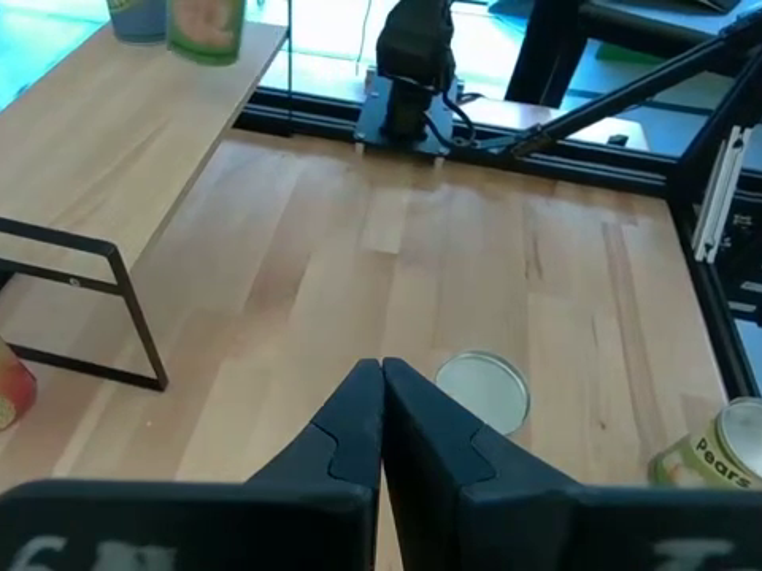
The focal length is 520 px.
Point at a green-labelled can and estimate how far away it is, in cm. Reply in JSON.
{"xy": [199, 45], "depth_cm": 46.1}
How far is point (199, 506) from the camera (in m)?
0.035
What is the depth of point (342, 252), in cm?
57.1
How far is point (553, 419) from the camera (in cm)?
45.5
